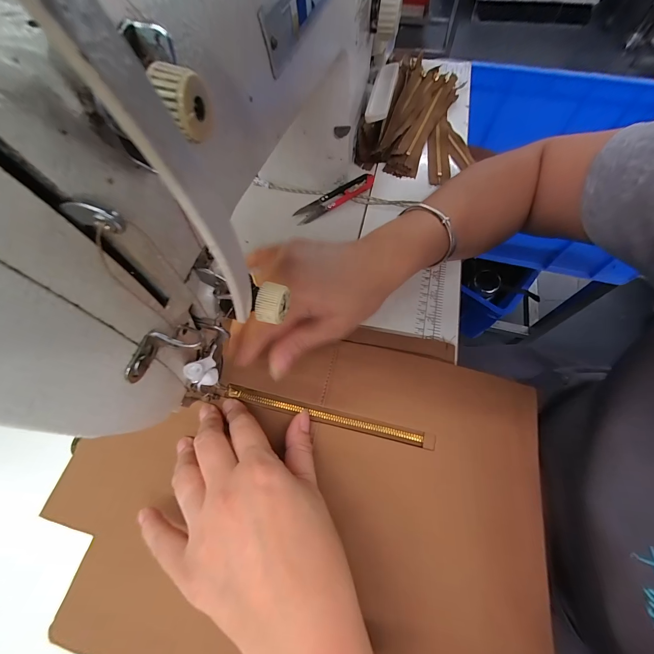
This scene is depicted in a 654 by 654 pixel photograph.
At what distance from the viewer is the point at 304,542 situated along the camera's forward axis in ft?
0.511

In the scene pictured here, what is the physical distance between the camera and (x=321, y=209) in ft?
1.118

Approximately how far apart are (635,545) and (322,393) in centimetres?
21.4

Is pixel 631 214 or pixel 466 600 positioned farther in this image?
pixel 631 214

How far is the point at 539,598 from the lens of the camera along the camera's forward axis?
0.635 feet

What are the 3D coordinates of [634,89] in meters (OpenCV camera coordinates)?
(0.628, -0.484, 0.599)

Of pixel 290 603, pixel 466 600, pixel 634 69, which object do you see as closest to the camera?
pixel 290 603

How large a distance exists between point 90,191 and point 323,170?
0.304 m

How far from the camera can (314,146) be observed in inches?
12.19

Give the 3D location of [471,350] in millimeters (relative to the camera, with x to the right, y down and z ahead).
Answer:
(240, 38, 485)

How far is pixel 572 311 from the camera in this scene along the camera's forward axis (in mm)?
780

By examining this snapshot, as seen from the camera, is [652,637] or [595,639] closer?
[652,637]

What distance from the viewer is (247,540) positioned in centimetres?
15.5

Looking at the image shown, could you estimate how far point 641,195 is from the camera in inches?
8.35

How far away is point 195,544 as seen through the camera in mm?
159

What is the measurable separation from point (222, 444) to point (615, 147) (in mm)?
369

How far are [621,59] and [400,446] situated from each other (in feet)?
8.676

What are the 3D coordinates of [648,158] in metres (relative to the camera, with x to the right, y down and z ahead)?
(0.229, -0.120, 0.209)

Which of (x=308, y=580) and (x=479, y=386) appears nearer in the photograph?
(x=308, y=580)

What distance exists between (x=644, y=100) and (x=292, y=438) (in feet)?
3.084

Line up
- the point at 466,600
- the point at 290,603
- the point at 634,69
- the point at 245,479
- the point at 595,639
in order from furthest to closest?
the point at 634,69 > the point at 595,639 > the point at 466,600 > the point at 245,479 > the point at 290,603

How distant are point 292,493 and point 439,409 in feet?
0.431

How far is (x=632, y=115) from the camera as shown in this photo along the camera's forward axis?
61.4 centimetres
